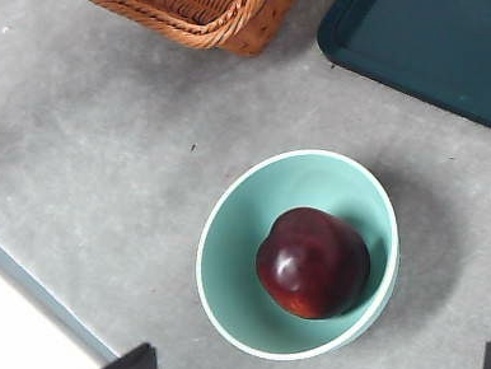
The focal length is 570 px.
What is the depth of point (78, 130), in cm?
49.3
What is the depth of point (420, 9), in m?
0.401
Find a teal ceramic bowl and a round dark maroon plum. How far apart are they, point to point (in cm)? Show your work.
Teal ceramic bowl: pixel (237, 302), depth ≈ 33.5 cm
Round dark maroon plum: pixel (311, 264), depth ≈ 30.0 cm
Difference across the image ≈ 5.0 cm
Depth difference = 33.5 − 30.0 = 3.5 cm
Total distance = √(difference across the image² + depth difference²) = √(5.0² + 3.5²) = 6.1 cm
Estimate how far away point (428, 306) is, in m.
0.333
